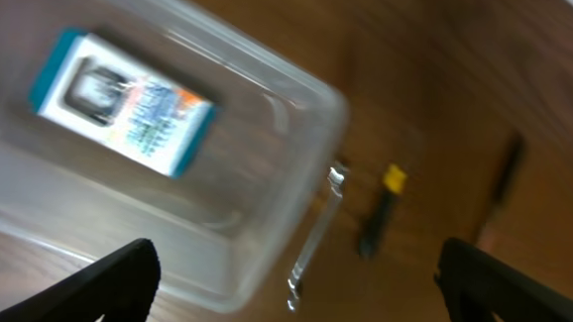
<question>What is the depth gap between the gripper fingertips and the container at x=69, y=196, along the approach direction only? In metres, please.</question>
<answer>0.182 metres along the approach axis.</answer>
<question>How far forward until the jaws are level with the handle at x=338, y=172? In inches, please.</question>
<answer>Roughly 9.0 inches.</answer>
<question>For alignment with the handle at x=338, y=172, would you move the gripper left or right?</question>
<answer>From what I can see, right.</answer>
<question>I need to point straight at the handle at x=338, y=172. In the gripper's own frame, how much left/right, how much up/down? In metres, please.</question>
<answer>It's 0.047 metres right and 0.097 metres down.</answer>
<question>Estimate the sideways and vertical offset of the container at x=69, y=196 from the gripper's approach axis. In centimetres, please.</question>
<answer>It's 21.2 centimetres left and 9.8 centimetres down.</answer>
